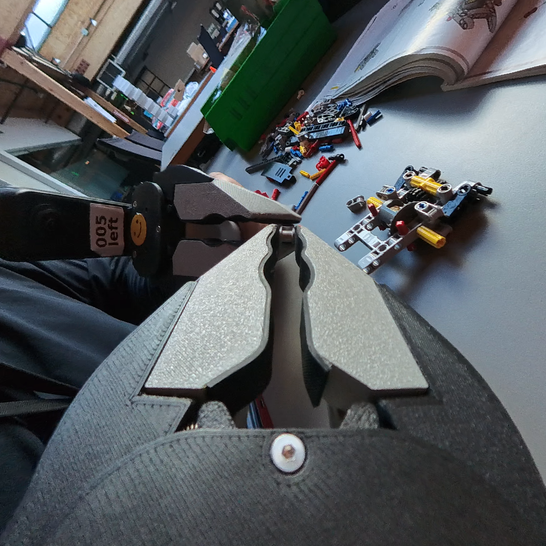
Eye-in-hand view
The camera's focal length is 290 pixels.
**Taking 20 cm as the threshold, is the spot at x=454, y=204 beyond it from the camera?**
Nope

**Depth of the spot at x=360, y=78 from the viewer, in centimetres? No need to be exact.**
29 cm

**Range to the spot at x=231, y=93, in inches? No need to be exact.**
20 in

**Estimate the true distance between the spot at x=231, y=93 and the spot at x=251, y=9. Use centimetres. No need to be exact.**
32 cm

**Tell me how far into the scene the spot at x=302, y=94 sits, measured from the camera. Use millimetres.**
487 mm

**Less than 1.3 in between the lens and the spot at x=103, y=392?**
Nope

